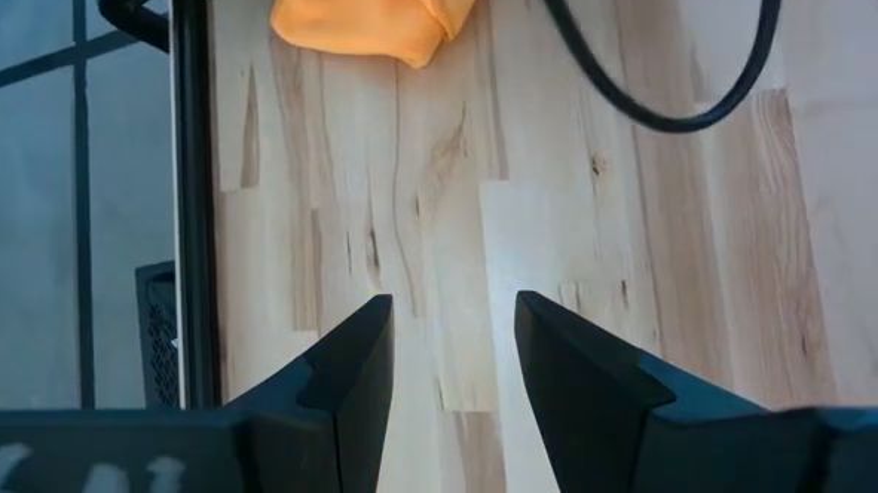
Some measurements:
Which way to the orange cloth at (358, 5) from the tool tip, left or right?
Left
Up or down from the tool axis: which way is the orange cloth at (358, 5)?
Up
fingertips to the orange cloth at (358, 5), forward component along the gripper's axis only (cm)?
About 26.0 centimetres
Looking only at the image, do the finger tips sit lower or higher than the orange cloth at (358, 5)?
Lower
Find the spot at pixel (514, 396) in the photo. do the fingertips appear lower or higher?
Higher
